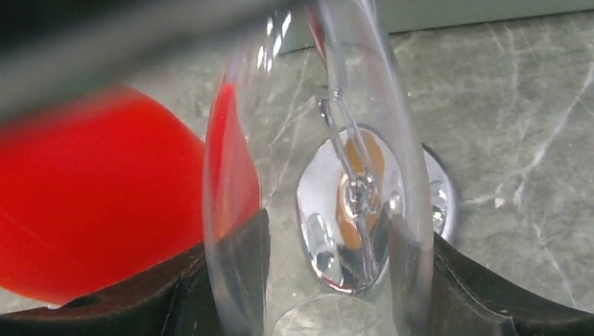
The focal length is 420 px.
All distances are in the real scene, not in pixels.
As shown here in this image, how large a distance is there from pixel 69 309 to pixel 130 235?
5.8 centimetres

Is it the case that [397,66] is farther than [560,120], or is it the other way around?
[397,66]

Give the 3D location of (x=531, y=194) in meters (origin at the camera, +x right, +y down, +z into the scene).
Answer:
(0.193, 0.022, 0.322)

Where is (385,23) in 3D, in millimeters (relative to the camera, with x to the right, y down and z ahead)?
(89, -145, 411)

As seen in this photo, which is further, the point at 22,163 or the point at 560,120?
the point at 560,120

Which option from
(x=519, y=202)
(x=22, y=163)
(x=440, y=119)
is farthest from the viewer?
(x=440, y=119)

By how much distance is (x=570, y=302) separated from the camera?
28.1 centimetres

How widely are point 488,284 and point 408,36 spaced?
0.387 meters

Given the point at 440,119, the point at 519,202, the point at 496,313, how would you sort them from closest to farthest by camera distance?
the point at 496,313, the point at 519,202, the point at 440,119

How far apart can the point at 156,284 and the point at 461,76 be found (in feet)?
1.217

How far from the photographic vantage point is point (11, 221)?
10.8cm

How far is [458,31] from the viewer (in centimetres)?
41.1

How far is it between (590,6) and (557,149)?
0.156m

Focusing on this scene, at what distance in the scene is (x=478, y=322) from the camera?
63 mm

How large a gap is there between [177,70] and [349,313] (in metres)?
0.456

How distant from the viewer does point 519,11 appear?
0.381 metres

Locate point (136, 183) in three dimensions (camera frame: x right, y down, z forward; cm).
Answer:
(-4.7, 0.5, 12.9)

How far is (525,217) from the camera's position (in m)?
0.315

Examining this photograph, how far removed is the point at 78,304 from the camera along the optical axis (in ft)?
0.253

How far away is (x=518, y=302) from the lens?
0.070 m

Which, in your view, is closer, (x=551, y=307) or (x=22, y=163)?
(x=551, y=307)

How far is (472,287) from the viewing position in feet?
0.261

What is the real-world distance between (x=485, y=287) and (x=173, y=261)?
72 mm
